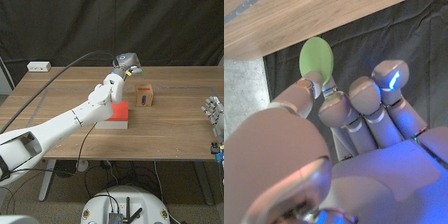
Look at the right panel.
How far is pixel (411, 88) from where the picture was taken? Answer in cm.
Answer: 45.3
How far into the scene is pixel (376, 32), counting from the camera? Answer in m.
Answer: 0.474
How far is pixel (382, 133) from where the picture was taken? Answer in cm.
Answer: 8.8
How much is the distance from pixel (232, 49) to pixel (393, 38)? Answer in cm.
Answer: 61.3
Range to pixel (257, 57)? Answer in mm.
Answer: 736
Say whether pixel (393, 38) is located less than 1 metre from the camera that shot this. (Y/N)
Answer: Y
